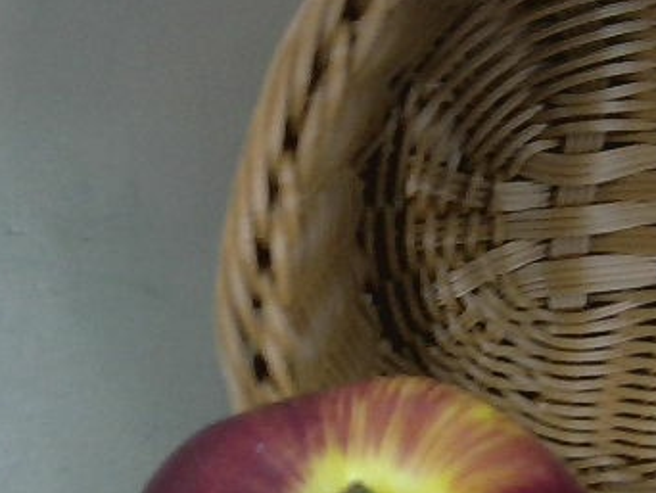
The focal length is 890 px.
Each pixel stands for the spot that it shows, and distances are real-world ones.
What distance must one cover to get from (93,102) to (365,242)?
8.5 cm

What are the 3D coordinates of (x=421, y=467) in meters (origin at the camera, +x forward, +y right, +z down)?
(0.118, 0.012, 0.029)

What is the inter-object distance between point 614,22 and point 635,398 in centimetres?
11.2

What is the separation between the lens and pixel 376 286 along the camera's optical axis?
10.25 inches

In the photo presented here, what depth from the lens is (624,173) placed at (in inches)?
10.10

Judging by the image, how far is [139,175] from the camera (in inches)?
9.91

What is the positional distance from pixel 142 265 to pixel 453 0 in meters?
0.113

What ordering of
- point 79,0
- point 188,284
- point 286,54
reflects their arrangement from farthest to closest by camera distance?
point 188,284 > point 79,0 > point 286,54

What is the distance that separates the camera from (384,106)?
0.244 meters

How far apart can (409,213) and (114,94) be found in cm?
8.9

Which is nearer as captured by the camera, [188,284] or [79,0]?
[79,0]

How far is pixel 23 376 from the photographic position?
0.266 metres

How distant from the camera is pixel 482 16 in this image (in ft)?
0.793

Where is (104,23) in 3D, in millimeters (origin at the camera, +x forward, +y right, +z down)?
(240, -60, -60)

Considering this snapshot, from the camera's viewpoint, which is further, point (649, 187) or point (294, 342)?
point (649, 187)

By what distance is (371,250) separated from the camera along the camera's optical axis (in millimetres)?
257

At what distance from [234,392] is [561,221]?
0.112 m

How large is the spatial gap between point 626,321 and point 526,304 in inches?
1.21

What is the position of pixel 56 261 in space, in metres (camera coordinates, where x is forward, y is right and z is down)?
(0.257, -0.079, 0.004)

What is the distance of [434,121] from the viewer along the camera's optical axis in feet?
0.821

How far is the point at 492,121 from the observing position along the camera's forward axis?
25.0 centimetres

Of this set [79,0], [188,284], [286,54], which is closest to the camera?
[286,54]
